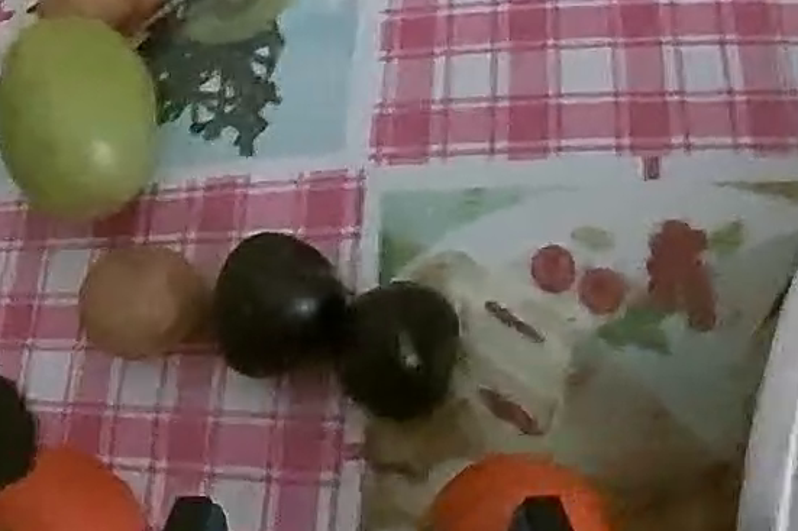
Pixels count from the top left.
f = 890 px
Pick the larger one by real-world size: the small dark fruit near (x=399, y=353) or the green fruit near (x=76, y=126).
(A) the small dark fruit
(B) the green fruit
(B) the green fruit
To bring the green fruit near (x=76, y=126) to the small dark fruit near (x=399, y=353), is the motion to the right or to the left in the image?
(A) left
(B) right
(B) right
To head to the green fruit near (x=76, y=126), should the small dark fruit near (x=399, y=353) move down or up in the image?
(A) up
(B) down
(A) up
